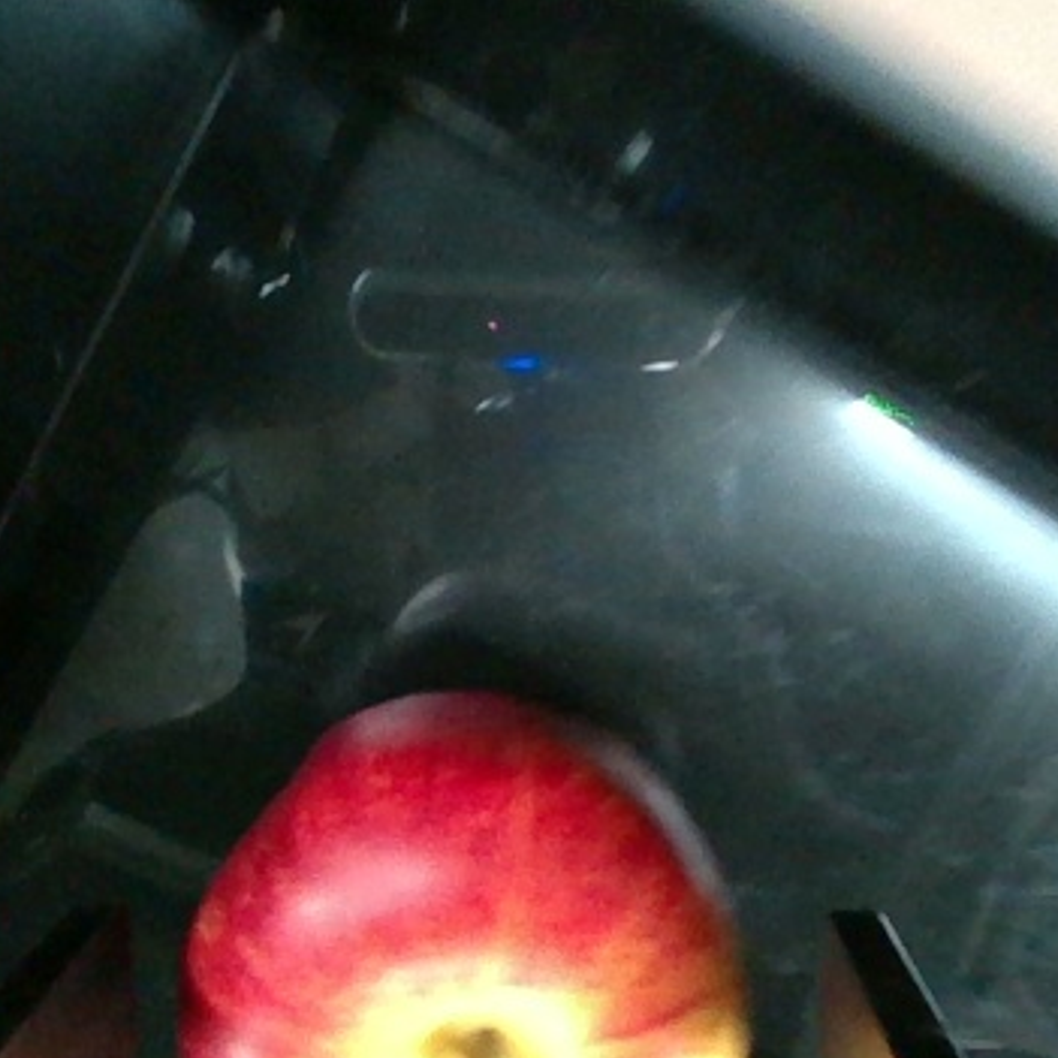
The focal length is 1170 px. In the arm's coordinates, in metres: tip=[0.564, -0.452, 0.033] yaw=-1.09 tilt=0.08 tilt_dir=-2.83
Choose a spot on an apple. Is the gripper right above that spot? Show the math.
Apple: pixel (465, 1008)
Spot straight below the gripper: (476, 978)
Error right in the picture ≈ 0.002 m
Error up in the picture ≈ 0.015 m, after correcting for the viewing angle (in raw pixels, the point is below the landing spot)
Picture right, in the arm's axes = (cos(yaw), sin(yaw)) = (cos(-1.09), sin(-1.09)) = (0.462, -0.887)
Picture up, in the arm's axes = (-sin(yaw), cos(yaw)) = (0.887, 0.462)
Move = error right · picture right + error up · picture up = 0.002 · (0.462, -0.887) + 0.015 · (0.887, 0.462) = (0.014, 0.005) m
Target = tip + move = (0.564, -0.452) + (0.014, 0.005) = (0.578, -0.447) m
Distance to move = √(0.014² + 0.005²) = 0.015 m
Lined up (within 0.02 m)? 0.015 < 0.02, so yes
